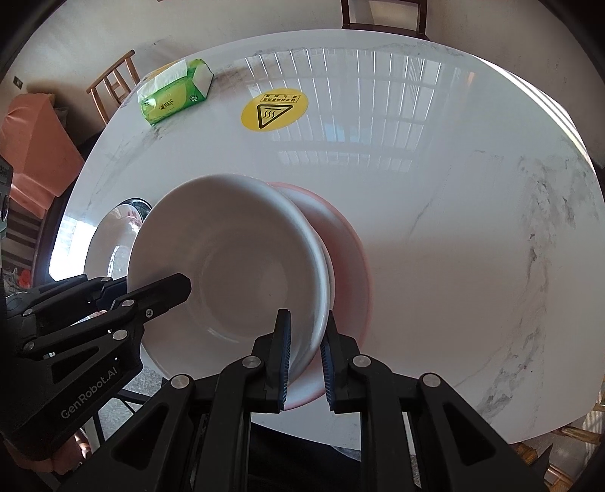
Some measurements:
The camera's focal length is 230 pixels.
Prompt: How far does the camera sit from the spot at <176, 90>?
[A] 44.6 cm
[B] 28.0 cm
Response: B

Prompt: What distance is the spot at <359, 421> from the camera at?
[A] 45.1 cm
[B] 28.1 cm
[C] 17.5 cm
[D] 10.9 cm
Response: C

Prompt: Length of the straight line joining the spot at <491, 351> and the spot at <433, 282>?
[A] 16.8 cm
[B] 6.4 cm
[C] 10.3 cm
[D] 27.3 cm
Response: C

